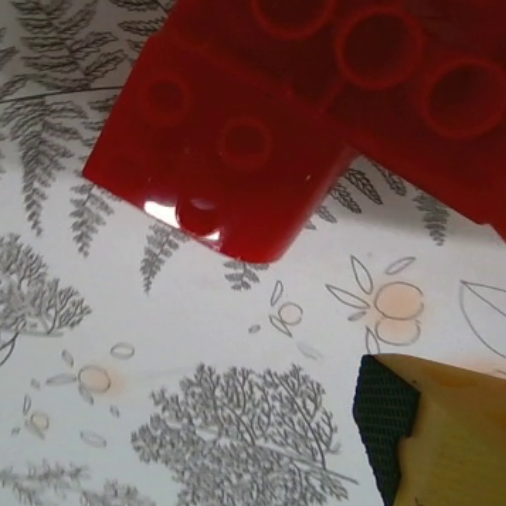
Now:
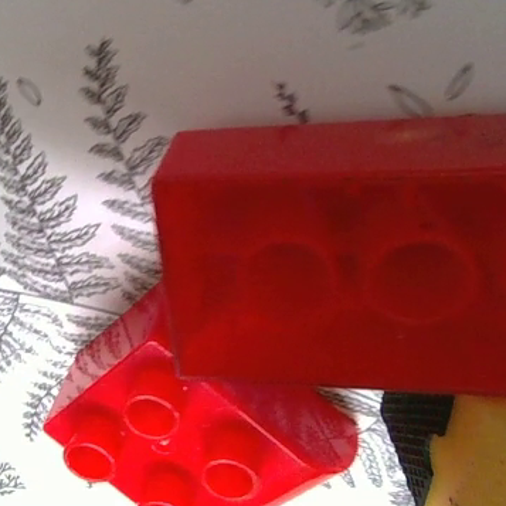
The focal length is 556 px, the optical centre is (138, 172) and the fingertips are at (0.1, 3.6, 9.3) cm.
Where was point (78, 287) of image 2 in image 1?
[92, 70]
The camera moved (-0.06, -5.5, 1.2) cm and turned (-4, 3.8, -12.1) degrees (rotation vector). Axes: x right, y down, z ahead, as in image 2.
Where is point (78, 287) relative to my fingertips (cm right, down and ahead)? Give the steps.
In image 1: (92, 70)
Lens distortion: small
With the camera's turn undone = (92, 70) rotated by (4, -3.8, 12.1) degrees = (81, 17)
Shift in y = 17 - 287 = -270 px
Pixels from centre = 17 - 172 = -155 px
Depth = (focal length · move down - pixels from centre · move ahead) / shift = (556 · (-5.5) - (-155) · 1.2) / (-270) = (-3058 - (-186)) / (-270) = -2872 / (-270) = 10.6 cm
Right of the camera = (x - centre x) · depth / focal length = (78 - 138) · 10.6 / 556 = -1.1 cm
Down from the camera = (y - centre y) · depth / focal length = (287 - 172) · 10.6 / 556 = 2.2 cm
From the fingertips = (right, down, depth) - fingertips = (-1.1, 2.2, 10.6) - (0.1, 3.6, 9.3) = (-1.2, -1.4, 1.3) cm
Would closing now pinch that exact spot? no
